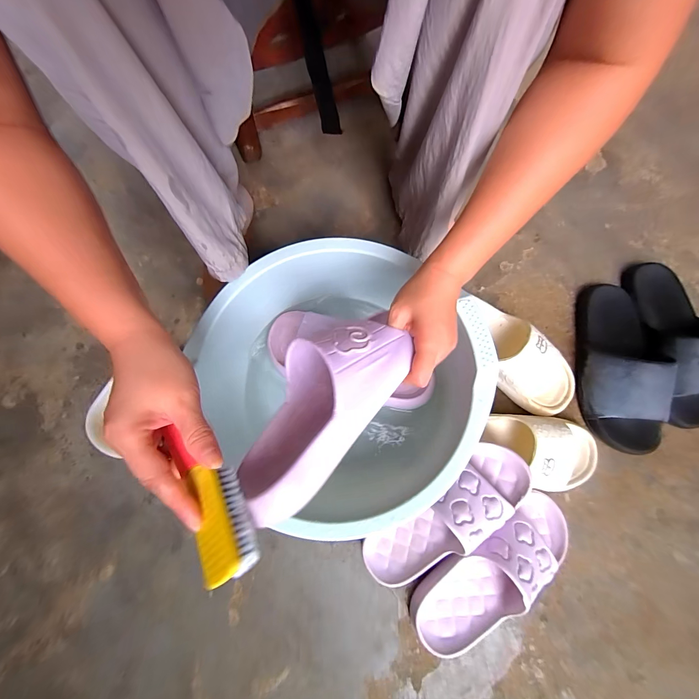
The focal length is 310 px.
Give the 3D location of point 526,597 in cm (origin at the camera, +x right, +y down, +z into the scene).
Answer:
(21.0, 29.4, 36.6)

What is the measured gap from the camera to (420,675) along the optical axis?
1.380 feet

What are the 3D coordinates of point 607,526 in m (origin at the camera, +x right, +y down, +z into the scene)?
(0.379, 0.259, 0.454)

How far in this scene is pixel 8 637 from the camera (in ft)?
1.473

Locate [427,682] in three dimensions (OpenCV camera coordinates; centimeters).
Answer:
(10.5, 45.0, 41.9)

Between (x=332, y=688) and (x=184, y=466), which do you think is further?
(x=332, y=688)

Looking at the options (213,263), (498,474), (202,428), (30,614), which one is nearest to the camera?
(202,428)

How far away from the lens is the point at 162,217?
0.602 m

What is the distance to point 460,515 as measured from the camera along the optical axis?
14.51 inches

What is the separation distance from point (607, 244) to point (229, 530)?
28.09 inches

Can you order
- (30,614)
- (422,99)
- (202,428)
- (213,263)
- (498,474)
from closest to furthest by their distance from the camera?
(202,428) → (422,99) → (213,263) → (498,474) → (30,614)

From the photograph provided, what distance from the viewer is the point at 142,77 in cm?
22.2

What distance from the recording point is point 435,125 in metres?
0.301

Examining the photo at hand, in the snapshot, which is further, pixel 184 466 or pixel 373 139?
pixel 373 139

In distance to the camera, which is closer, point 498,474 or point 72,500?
point 498,474

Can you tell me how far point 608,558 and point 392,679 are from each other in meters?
0.347

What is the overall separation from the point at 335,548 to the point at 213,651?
8.27 inches

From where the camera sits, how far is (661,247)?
55.5cm

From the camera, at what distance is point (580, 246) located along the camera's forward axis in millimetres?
557

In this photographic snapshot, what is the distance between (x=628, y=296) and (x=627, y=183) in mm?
248

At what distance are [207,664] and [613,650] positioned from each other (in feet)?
1.796

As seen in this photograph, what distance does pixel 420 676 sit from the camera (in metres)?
0.420

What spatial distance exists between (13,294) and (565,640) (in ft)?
3.375
